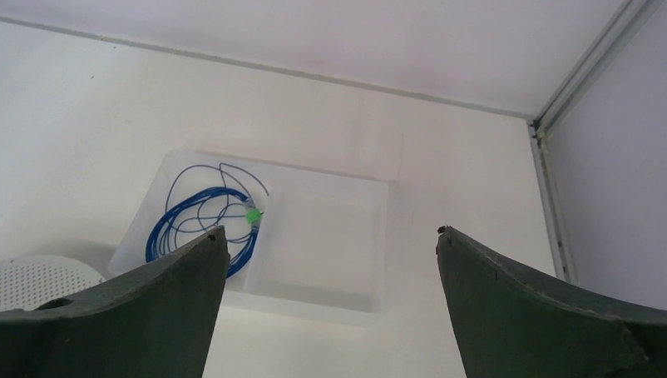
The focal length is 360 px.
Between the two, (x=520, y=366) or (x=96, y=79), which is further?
(x=96, y=79)

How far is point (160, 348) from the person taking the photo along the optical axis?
89mm

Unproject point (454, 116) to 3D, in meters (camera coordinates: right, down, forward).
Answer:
(0.215, -0.128, 0.635)

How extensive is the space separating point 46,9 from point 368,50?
0.596 metres

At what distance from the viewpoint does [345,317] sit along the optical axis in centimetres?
41.0

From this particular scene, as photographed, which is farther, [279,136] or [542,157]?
[542,157]

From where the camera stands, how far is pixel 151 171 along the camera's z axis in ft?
1.676

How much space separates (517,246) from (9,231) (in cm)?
65.9

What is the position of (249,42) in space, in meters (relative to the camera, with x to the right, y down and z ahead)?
(-0.152, -0.264, 0.650)

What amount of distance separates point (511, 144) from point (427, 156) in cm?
15.9

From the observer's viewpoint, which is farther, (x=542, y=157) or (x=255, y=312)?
(x=542, y=157)

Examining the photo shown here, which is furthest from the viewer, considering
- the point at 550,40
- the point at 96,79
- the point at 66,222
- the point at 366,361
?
the point at 96,79

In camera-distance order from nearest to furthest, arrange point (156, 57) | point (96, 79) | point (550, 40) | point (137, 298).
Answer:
point (137, 298) → point (550, 40) → point (96, 79) → point (156, 57)

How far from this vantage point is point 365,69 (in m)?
0.652

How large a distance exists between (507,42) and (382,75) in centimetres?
20.9

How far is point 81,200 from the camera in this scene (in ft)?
1.557

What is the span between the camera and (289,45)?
63.9cm

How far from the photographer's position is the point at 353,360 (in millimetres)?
391

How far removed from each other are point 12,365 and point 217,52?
709 millimetres

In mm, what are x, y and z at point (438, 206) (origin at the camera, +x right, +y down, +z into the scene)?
(153, 25, 519)

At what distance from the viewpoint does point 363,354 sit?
395 mm

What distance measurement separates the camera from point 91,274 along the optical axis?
35.6 cm

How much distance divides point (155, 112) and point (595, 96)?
69.3 cm
